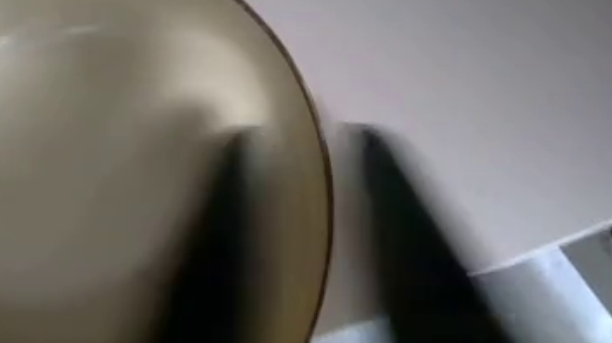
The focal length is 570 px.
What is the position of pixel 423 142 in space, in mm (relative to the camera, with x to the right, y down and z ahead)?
(33, -8, 163)

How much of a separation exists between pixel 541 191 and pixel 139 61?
118mm

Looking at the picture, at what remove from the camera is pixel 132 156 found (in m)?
0.161

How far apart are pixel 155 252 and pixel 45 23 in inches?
3.01

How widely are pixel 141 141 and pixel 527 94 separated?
0.110 meters

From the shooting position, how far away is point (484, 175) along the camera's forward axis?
6.27 inches

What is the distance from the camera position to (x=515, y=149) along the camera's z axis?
0.160 meters

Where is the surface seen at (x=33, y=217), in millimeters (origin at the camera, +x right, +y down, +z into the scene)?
(-81, 14, 162)

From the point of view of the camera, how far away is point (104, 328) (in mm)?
154

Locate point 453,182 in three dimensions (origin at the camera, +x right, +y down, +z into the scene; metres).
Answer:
(0.040, 0.003, 0.160)

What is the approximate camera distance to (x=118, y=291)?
0.156 metres

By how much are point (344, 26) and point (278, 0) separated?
24 millimetres

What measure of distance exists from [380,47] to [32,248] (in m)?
0.119

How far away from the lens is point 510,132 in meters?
0.160

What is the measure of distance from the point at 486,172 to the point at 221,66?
78 millimetres

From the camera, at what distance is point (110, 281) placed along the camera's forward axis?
0.516ft

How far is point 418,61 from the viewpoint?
0.168m

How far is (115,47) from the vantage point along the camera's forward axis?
161 mm
